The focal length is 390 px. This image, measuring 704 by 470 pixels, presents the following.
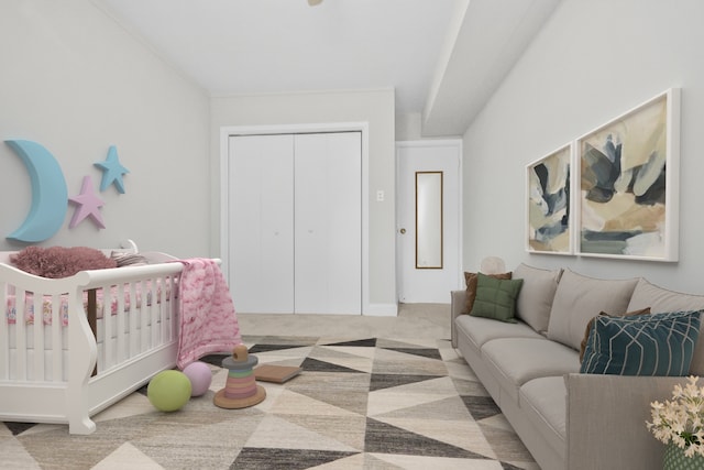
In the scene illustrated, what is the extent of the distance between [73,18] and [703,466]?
144 inches

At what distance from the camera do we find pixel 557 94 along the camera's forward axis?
2346 mm

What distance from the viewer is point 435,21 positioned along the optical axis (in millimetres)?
2980

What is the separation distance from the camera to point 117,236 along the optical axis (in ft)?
9.70

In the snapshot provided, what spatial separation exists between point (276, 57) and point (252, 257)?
84.2 inches

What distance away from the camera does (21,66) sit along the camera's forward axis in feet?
7.20

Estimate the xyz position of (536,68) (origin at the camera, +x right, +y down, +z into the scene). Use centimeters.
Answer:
(125, -113, 264)

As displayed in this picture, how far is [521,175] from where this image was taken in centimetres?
296

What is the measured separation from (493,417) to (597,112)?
61.8 inches

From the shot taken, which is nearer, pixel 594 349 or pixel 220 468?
pixel 594 349

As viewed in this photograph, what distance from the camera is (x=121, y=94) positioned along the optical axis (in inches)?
119

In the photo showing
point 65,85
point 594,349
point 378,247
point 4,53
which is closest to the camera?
point 594,349

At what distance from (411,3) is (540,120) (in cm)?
122

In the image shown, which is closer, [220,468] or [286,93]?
[220,468]

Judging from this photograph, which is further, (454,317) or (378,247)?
(378,247)

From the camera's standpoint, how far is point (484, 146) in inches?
156

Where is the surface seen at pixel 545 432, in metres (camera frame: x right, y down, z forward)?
(0.59, 0.60, 1.18)

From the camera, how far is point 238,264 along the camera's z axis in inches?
177

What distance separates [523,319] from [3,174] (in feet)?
9.93

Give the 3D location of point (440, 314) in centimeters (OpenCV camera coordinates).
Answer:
(99, 89, 436)

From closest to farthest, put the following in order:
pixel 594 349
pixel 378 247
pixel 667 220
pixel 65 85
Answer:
pixel 594 349, pixel 667 220, pixel 65 85, pixel 378 247

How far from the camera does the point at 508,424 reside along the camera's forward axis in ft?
5.85

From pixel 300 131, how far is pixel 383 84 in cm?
105
